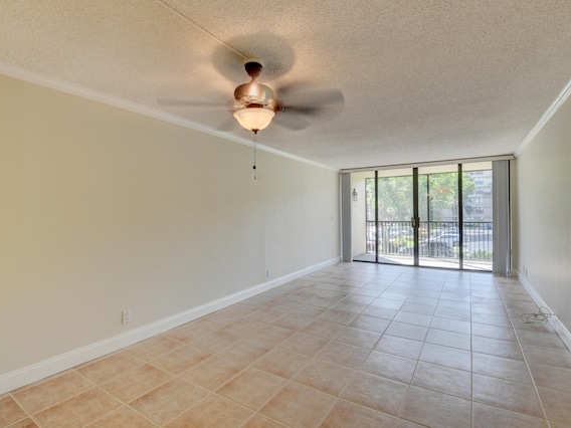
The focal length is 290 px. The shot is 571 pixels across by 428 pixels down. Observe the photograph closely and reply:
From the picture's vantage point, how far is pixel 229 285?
4006 mm

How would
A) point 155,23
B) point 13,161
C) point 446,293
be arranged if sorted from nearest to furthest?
point 155,23, point 13,161, point 446,293

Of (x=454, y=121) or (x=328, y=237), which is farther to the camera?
(x=328, y=237)

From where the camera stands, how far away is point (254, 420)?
5.93 ft

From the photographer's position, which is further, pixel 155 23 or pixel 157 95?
pixel 157 95

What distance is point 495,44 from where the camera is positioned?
5.85 ft

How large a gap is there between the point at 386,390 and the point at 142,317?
2383 mm

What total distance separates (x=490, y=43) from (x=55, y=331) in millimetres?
3798

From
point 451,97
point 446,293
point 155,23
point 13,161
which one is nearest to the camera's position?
point 155,23

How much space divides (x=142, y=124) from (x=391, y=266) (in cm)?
551

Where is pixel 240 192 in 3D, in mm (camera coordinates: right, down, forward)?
(-632, -309, 4168)

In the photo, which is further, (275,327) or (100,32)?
(275,327)

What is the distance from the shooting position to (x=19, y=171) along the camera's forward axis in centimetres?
225

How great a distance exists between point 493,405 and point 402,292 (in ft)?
8.49

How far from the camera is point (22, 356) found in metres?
2.25

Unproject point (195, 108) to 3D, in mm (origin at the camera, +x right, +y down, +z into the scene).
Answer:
(-898, -1066, 2946)

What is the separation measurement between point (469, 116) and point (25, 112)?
4.12m

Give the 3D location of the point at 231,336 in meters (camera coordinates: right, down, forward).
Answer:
(-0.55, 1.27, 3.04)

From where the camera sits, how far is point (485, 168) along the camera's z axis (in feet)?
19.1

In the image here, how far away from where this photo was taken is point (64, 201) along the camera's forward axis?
247cm

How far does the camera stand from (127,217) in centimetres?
287

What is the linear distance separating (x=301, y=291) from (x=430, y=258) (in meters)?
3.78

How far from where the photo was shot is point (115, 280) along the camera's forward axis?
278cm
